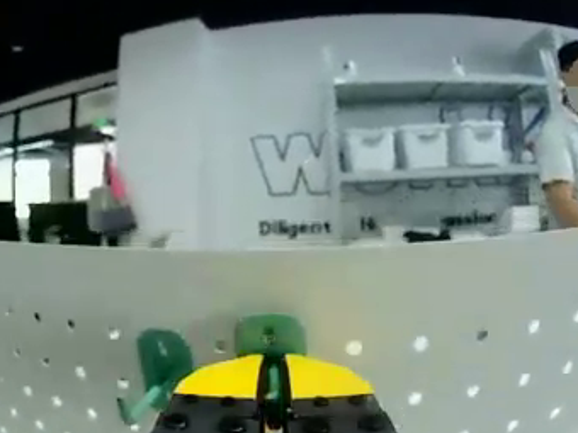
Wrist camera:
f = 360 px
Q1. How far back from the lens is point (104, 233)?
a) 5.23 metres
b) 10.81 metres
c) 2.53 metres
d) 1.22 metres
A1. c) 2.53 metres

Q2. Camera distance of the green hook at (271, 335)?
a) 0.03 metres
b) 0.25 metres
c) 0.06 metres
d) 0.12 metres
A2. d) 0.12 metres

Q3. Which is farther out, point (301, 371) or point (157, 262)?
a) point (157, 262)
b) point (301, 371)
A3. a) point (157, 262)

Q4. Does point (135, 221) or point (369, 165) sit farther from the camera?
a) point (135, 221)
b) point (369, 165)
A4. a) point (135, 221)

